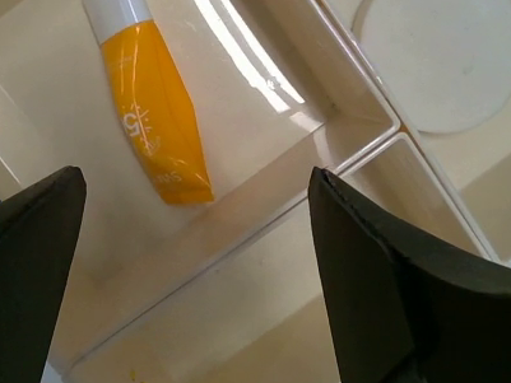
Query: would 5 centimeters of forward travel leave the gripper short of the orange white-capped tube
Reply YES or NO.
Result: YES
Query: Right or left: which way to slide the gripper toward the orange white-capped tube?
Result: Left
